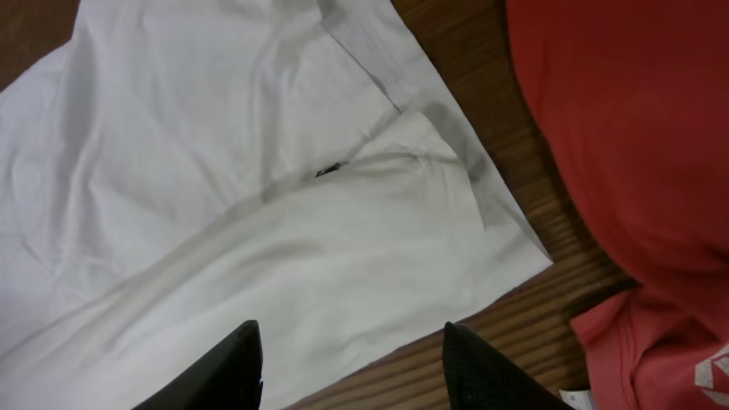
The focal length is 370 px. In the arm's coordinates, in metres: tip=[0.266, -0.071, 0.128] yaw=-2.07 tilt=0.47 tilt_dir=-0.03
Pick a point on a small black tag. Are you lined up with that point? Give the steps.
Small black tag: at (335, 166)
Where the gripper would land: (412, 257)
Offset right in the image: about -0.051 m
Offset up in the image: about 0.058 m
Image right, in the arm's axes = (cos(yaw), sin(yaw)) = (cos(-2.07), sin(-2.07)) = (-0.479, -0.878)
Image up, in the arm's axes = (-sin(yaw), cos(yaw)) = (0.878, -0.479)
Move = offset right * image right + offset up * image up = -0.051 * (-0.479, -0.878) + 0.058 * (0.878, -0.479) = (0.075, 0.017) m
New position = tip + move = (0.266, -0.071) + (0.075, 0.017) = (0.341, -0.054) m
Length of the move = sqrt(0.075^2 + 0.017^2) = 0.077 m
Lined up (within 0.02 m)? 0.077 >= 0.02, so no
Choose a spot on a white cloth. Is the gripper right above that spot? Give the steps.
White cloth: at (178, 120)
Where the gripper would land: (412, 257)
Offset right in the image: about -0.173 m
Offset up in the image: about 0.094 m
Image right, in the arm's axes = (cos(yaw), sin(yaw)) = (cos(-2.07), sin(-2.07)) = (-0.479, -0.878)
Image up, in the arm's axes = (-sin(yaw), cos(yaw)) = (0.878, -0.479)
Move = offset right * image right + offset up * image up = -0.173 * (-0.479, -0.878) + 0.094 * (0.878, -0.479) = (0.165, 0.107) m
New position = tip + move = (0.266, -0.071) + (0.165, 0.107) = (0.431, 0.036) m
Length of the move = sqrt(0.165^2 + 0.107^2) = 0.197 m
Lined up (within 0.02 m)? 0.197 >= 0.02, so no
